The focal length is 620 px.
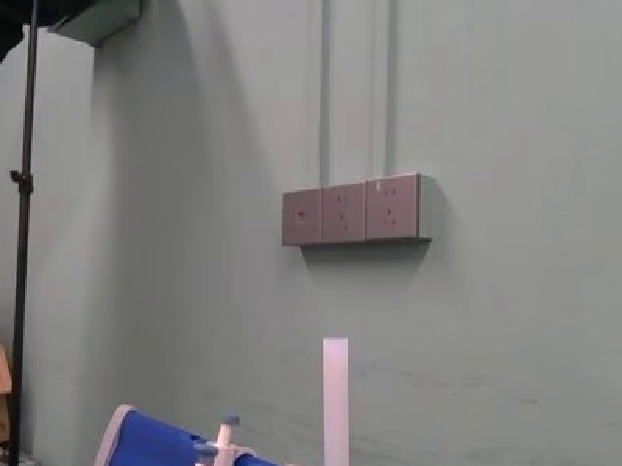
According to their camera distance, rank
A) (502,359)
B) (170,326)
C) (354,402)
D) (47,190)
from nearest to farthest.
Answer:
(502,359) → (354,402) → (170,326) → (47,190)

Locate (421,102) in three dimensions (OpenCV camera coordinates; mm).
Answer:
(153, -180, 869)

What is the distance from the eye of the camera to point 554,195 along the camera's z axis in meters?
0.725

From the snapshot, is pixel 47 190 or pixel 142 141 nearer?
pixel 142 141

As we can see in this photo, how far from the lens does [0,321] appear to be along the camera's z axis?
6.521ft

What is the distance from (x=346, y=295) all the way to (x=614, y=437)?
0.412 meters

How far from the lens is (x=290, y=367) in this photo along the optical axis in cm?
99.9

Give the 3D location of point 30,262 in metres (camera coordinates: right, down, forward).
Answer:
(-0.838, 0.089, 1.809)

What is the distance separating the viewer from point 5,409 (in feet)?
5.657

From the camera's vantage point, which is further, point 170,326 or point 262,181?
point 170,326

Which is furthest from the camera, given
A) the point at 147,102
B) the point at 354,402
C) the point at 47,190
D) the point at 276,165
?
the point at 47,190

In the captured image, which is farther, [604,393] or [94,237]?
[94,237]

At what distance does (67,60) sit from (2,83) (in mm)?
546

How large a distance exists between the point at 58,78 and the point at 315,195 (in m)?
1.149

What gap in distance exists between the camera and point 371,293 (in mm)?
898

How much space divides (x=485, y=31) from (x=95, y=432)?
1.236 m

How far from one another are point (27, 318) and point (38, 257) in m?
0.191

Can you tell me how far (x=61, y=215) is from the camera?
1.677 meters

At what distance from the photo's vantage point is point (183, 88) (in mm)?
1297

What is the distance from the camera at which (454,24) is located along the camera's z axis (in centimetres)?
84.5

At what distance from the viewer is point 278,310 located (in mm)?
1033

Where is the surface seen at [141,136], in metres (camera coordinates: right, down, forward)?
(-0.386, -0.218, 1.404)

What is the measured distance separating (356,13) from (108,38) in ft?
2.728
